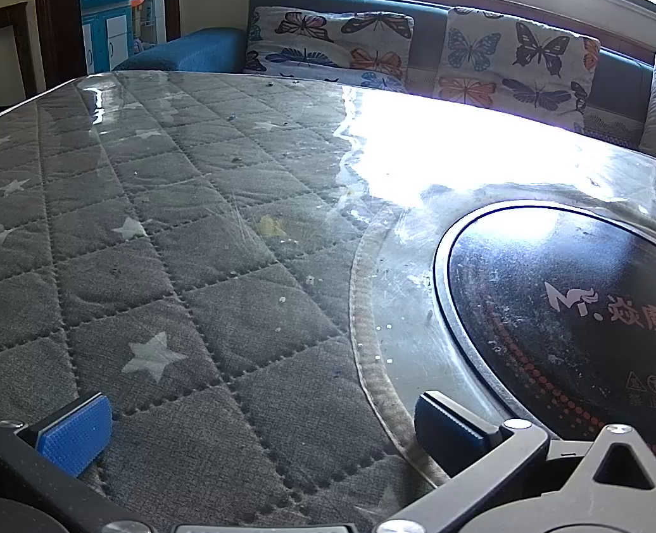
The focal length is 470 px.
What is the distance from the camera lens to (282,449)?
0.479ft

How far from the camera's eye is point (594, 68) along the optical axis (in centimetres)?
150.3

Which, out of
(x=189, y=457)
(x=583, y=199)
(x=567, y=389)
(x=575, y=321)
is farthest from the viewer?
(x=583, y=199)

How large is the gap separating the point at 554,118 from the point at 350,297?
1.679 m

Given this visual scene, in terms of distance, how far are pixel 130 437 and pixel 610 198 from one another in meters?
0.396

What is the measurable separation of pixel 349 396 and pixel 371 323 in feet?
0.138

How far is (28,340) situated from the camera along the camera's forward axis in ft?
0.559

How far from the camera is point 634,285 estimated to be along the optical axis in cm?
25.1

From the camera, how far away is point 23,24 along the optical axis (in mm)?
1935

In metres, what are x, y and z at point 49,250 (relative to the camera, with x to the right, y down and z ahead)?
(-0.149, -0.010, 0.223)

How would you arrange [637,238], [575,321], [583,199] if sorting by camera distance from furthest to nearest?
1. [583,199]
2. [637,238]
3. [575,321]

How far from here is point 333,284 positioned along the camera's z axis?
22.0cm

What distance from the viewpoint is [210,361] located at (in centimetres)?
17.4

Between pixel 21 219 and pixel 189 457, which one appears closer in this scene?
pixel 189 457

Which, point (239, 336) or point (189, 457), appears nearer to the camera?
point (189, 457)

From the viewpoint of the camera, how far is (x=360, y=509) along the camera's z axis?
13.1cm

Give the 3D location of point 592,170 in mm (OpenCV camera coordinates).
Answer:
(260, -94, 401)

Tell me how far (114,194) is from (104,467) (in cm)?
19.7

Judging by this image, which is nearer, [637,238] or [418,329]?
[418,329]

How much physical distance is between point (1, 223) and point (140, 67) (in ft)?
3.900

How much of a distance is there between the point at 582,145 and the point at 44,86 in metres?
2.678

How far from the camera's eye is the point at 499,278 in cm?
24.0

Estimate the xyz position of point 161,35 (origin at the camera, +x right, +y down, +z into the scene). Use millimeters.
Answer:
(-1281, -1891, 3309)
